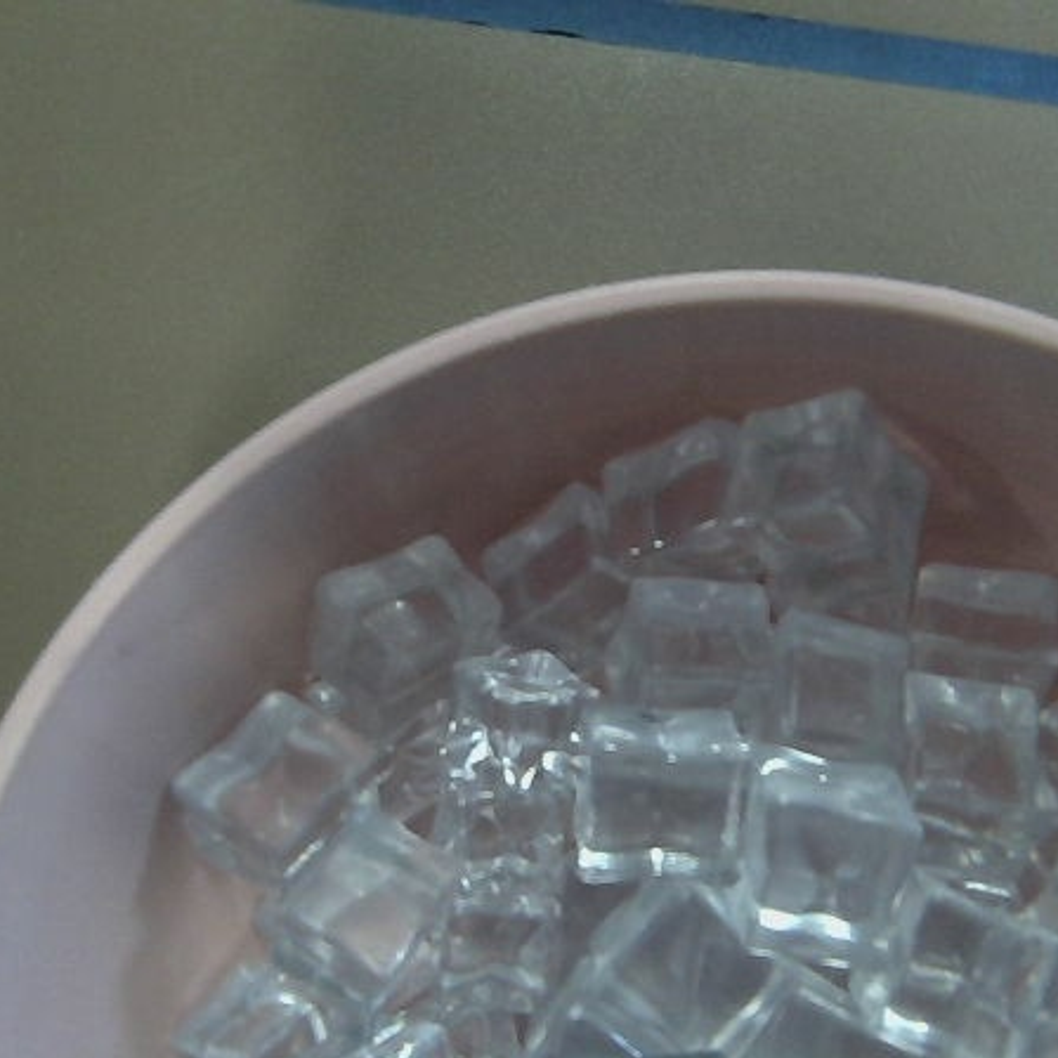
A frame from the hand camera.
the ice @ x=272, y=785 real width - 2.9cm
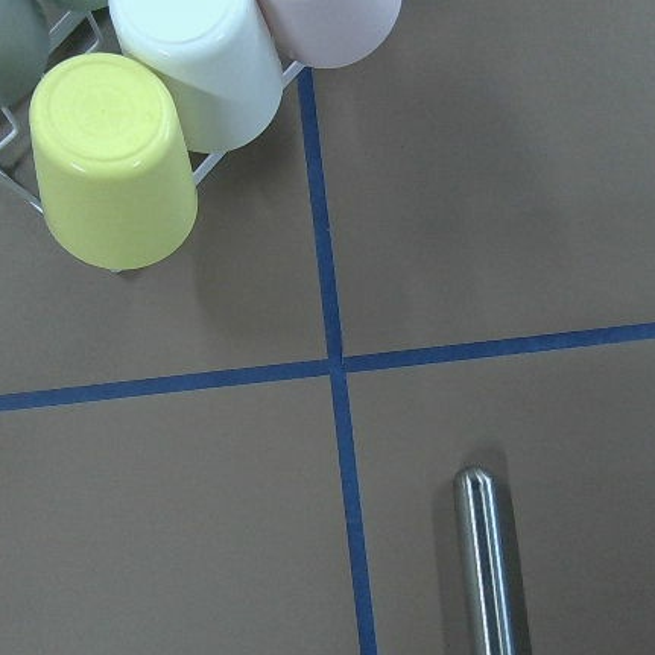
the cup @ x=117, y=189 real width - 6.3cm
